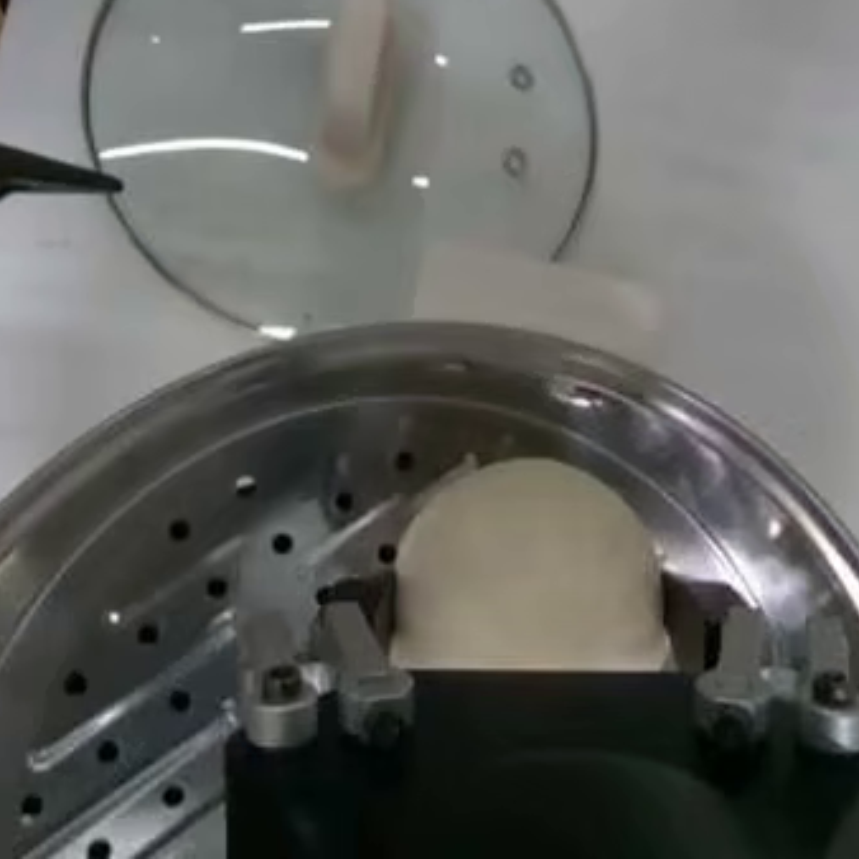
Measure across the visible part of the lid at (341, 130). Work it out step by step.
Real size: about 27.6 cm
Endpoints: (90, 130), (593, 130)
Apparent size = 593 - 90 = 503 px
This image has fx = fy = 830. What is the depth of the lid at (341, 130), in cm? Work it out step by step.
Depth = focal length * real size / apparent size = 830 * 27.6 / 503 = 45.5 cm
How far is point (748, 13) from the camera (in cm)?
53.4
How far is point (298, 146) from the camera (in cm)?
45.6
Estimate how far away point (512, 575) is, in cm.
21.7
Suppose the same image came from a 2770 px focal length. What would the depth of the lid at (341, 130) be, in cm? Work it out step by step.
Depth = focal length * real size / apparent size = 2770 * 27.6 / 503 = 152.0 cm
